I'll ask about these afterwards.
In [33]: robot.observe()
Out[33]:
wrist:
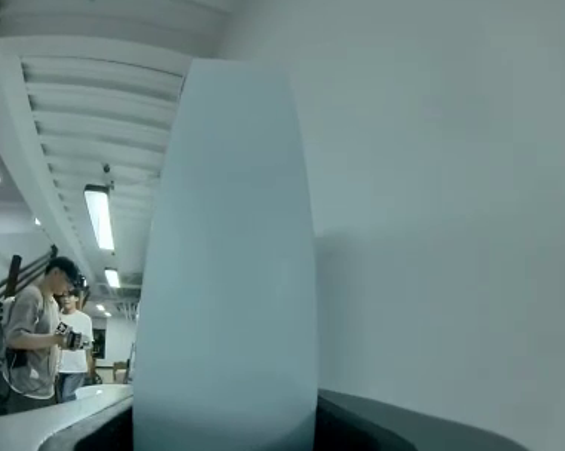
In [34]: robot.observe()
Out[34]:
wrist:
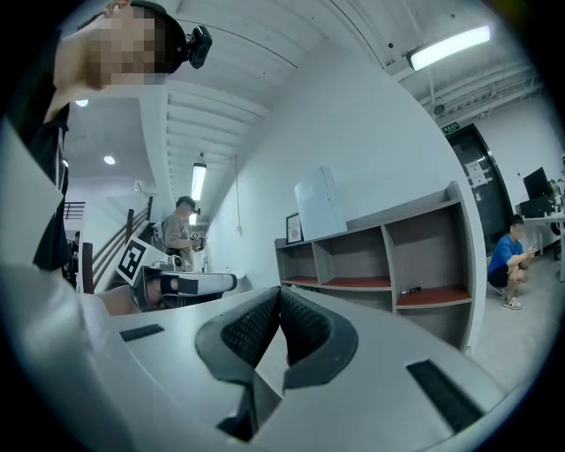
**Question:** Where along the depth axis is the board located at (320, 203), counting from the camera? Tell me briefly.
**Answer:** Somewhere near 599 mm.

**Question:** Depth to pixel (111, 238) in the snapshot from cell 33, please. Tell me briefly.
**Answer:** Around 1884 mm.

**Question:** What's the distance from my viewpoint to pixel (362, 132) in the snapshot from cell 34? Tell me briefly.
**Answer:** Roughly 519 mm.

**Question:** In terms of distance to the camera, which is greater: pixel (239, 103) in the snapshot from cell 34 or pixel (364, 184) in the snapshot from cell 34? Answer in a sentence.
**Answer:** Pixel (239, 103) in the snapshot from cell 34 is the more distant one.

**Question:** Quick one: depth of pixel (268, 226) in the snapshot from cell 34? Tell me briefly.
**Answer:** 1183 mm, roughly.

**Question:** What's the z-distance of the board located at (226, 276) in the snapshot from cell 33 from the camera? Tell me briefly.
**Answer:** Roughly 86 mm from the viewpoint.

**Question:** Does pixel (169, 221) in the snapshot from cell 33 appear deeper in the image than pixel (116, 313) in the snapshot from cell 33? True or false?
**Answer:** false

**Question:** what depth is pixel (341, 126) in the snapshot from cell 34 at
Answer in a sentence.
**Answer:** I'd say 606 mm.

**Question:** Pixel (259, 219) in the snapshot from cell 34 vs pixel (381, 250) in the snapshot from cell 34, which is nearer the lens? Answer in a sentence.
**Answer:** I'd say pixel (381, 250) in the snapshot from cell 34.

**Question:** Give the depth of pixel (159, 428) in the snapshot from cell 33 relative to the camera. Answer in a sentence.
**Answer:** That's 53 mm.

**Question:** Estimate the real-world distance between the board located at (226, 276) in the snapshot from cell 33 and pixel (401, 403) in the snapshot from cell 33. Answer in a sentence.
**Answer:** It comes to 140 mm.

